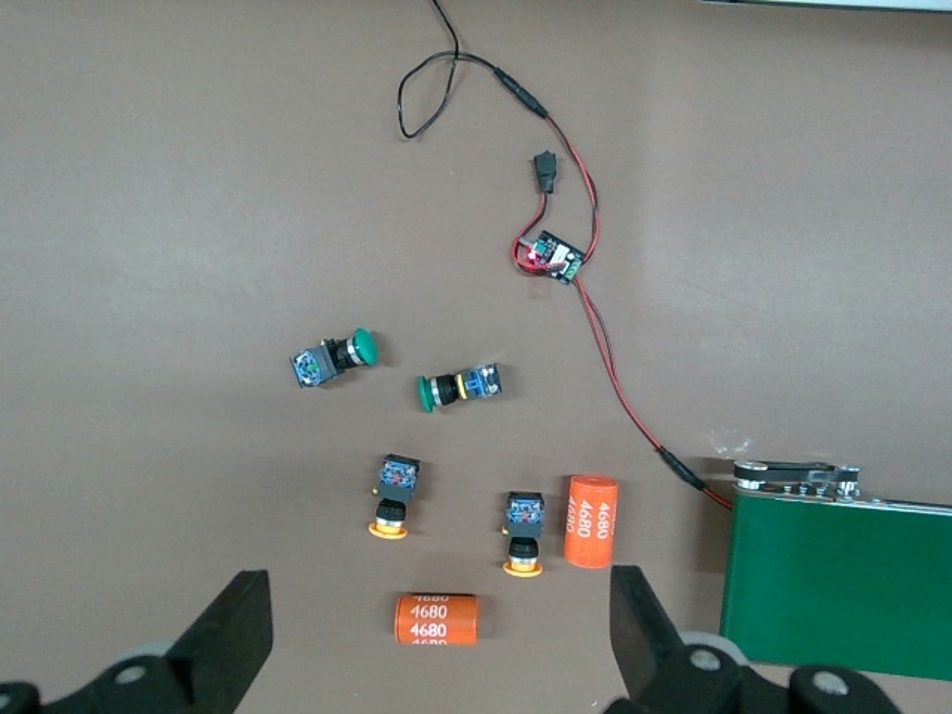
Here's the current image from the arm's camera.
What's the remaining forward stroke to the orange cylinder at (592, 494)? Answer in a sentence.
In the pointing direction, the distance still to close between the jaws and the orange cylinder at (592, 494) is 37.3 centimetres.
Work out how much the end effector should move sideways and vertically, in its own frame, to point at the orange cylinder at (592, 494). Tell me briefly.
You'd move 11.5 centimetres to the right and 9.4 centimetres down.
